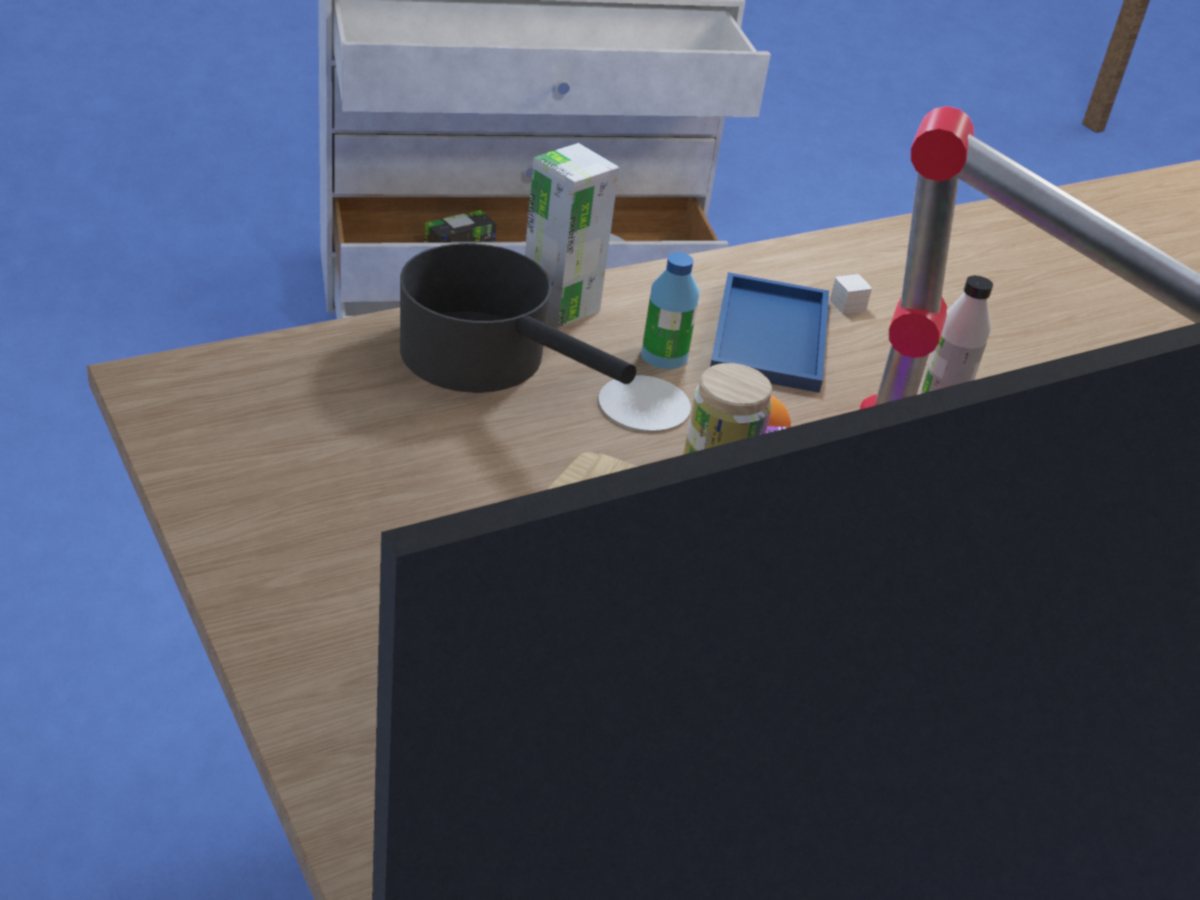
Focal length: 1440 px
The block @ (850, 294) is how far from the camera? 1.81 metres
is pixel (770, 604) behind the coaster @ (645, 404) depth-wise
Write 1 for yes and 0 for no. 0
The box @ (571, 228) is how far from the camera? 1.65 metres
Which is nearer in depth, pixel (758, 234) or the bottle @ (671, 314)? the bottle @ (671, 314)
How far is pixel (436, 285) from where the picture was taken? 1.69 metres
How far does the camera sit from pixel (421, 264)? 1.65 metres
